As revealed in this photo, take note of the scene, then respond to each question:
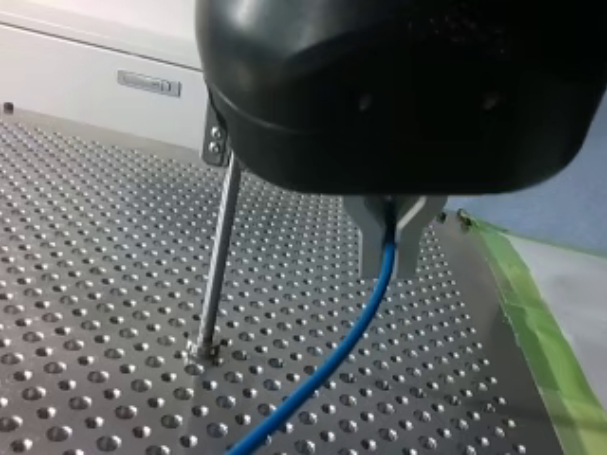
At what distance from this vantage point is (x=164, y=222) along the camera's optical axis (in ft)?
1.52

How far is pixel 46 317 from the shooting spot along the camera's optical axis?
0.32 meters

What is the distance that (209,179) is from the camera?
59.4cm

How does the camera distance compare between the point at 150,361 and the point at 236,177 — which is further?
the point at 150,361

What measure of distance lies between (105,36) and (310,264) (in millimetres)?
858

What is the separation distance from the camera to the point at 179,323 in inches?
13.26

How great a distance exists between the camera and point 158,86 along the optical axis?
3.661 ft

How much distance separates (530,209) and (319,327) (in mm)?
607

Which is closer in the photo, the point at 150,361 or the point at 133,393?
the point at 133,393

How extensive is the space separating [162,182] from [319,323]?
254 millimetres

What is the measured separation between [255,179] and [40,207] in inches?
9.30

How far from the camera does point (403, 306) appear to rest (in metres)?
0.41

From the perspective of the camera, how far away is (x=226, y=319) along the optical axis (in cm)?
34.7

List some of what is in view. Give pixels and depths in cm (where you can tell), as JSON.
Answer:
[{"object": "blue cable", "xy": [348, 345]}, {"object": "thin metal post", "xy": [220, 256], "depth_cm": 29.1}]

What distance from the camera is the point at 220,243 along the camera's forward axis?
28.9 centimetres

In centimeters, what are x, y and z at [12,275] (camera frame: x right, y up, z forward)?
(-16.7, -2.8, 34.5)

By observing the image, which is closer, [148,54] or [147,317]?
[147,317]

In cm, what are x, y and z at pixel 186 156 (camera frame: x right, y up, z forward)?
(-12.9, 7.9, 65.4)
